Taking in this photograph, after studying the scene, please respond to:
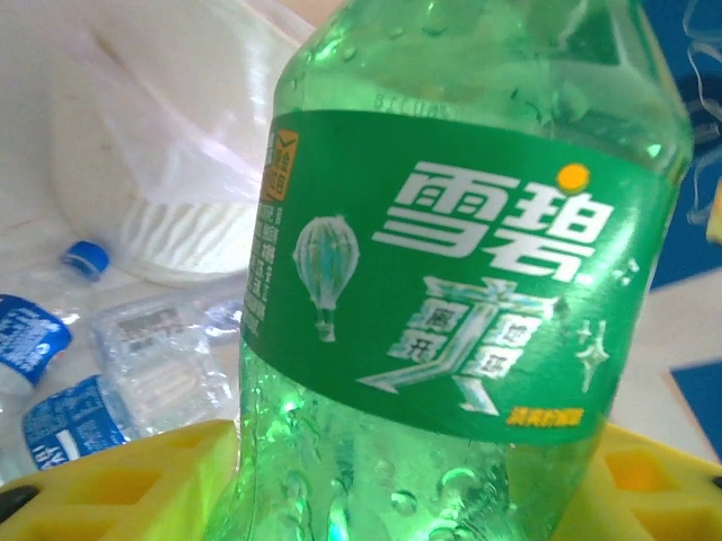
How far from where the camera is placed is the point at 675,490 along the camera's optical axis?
2.37 inches

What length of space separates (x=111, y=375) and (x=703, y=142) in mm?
748

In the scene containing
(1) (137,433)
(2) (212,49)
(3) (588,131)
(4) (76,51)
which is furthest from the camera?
(1) (137,433)

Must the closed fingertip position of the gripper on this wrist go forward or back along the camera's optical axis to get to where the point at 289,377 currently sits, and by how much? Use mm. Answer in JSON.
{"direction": "back", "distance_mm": 37}

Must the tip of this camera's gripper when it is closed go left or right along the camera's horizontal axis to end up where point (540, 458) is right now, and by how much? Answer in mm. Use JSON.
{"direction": "right", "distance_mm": 21}

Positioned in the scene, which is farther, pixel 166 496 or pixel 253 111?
pixel 253 111

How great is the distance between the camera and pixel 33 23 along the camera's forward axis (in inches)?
16.83

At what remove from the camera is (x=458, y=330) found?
4.9cm

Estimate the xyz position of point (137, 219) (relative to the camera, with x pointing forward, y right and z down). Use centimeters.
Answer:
(30.7, -15.6, -3.5)

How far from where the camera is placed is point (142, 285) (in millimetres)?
388

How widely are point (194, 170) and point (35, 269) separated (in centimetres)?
22.7

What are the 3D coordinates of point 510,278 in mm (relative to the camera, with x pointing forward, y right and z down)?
(48, 16, 1)

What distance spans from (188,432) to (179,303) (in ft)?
0.965

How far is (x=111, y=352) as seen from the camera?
316mm

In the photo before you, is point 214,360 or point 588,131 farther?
point 214,360

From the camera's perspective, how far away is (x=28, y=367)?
279 mm

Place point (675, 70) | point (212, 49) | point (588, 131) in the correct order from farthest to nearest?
point (675, 70) → point (212, 49) → point (588, 131)

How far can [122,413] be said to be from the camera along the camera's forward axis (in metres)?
0.284

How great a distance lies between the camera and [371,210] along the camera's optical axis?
5.1cm

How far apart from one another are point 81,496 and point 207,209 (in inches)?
9.27

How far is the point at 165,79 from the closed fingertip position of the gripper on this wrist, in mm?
162

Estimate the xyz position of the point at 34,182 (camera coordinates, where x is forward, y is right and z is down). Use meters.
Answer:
(0.372, -0.277, -0.075)

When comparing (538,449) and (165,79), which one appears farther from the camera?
(165,79)

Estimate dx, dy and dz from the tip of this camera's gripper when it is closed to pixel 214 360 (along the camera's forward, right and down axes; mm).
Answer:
(245, -114, 34)

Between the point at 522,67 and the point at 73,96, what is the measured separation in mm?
289

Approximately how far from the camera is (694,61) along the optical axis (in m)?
0.589

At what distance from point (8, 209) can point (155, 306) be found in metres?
0.145
